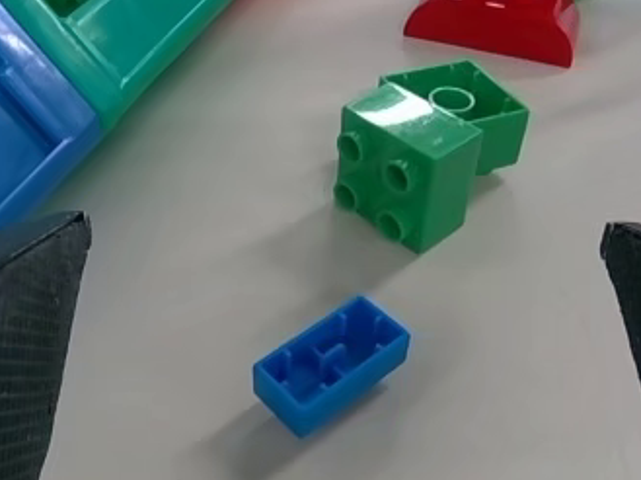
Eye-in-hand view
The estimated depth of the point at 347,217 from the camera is 21.7 cm.
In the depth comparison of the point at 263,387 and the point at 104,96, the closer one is the point at 263,387.
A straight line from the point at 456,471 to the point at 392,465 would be 1.3 cm long.
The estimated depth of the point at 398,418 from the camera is 16.8 cm.
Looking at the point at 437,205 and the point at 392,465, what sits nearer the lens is the point at 392,465.
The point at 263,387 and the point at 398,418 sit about 3.0 cm from each other.
